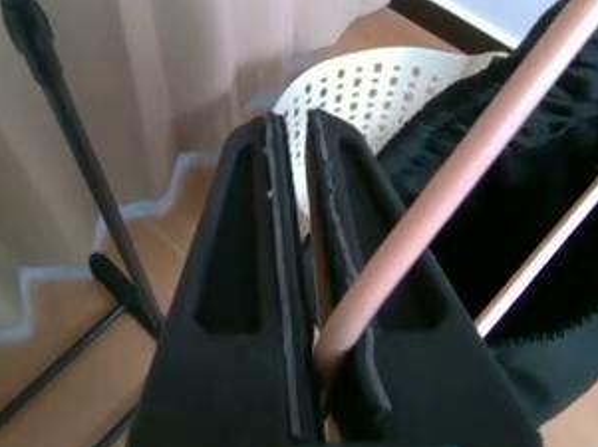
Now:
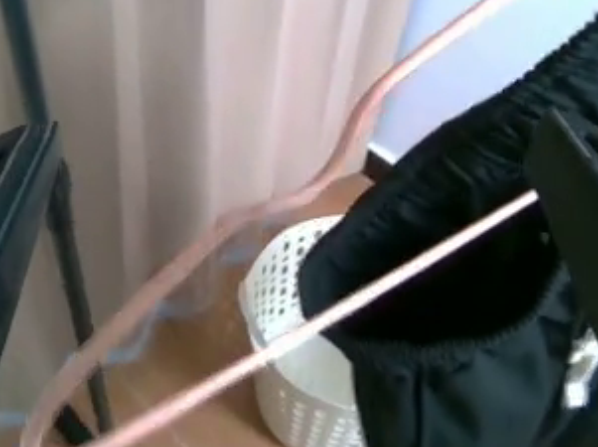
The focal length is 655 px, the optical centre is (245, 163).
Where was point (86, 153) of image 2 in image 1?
[83, 3]
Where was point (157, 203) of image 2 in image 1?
[169, 52]
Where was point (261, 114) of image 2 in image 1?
out of view
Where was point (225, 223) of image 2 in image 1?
[246, 74]
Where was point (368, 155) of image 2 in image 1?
out of view
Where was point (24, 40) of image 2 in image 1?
out of view
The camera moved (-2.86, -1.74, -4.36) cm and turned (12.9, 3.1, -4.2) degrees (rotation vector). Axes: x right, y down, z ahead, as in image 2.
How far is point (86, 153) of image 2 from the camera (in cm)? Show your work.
Same point in image 1: (83, 3)
Lens distortion: small
Without the rotation = (83, 3) rotated by (-12.9, -3.1, 4.2) degrees = (57, 140)
Parallax in x = 57 - 86 = -29 px
Pixels from centre = 57 - 245 = -188 px
Depth = (focal length × move right - pixels from centre × move ahead) / parallax = (655 × (-2.86) - (-188) × (-4.36)) / (-29) = (-1873.3 - 819.68) / (-29) = -2692.98 / (-29) = 92.9 cm
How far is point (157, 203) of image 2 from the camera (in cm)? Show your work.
Same point in image 1: (169, 52)
Lens distortion: small
Without the rotation = (169, 52) rotated by (-12.9, -3.1, 4.2) degrees = (137, 194)
Parallax in x = 137 - 157 = -20 px
Pixels from centre = 137 - 245 = -108 px
Depth = (focal length × move right - pixels from centre × move ahead) / parallax = (655 × (-2.86) - (-108) × (-4.36)) / (-20) = (-1873.3 - 470.88) / (-20) = -2344.18 / (-20) = 117.2 cm
